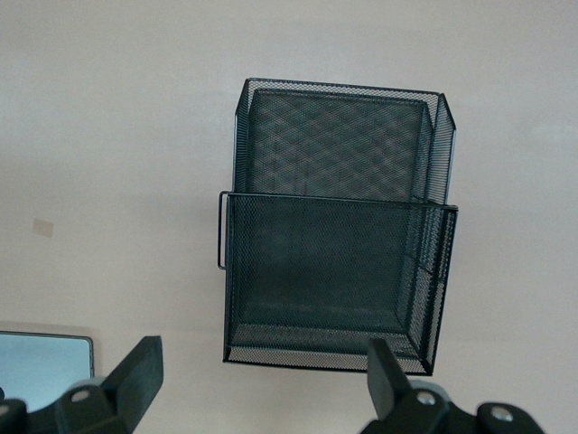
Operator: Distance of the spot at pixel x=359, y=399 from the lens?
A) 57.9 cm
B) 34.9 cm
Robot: A
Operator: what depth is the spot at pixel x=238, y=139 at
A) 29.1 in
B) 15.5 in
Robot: B
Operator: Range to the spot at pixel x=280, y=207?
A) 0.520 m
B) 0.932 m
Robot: A
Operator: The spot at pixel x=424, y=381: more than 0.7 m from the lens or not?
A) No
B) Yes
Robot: A
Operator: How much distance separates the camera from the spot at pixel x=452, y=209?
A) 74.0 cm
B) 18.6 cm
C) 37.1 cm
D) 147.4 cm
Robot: C
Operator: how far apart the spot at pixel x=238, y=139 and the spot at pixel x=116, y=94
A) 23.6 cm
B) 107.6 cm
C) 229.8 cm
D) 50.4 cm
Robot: A
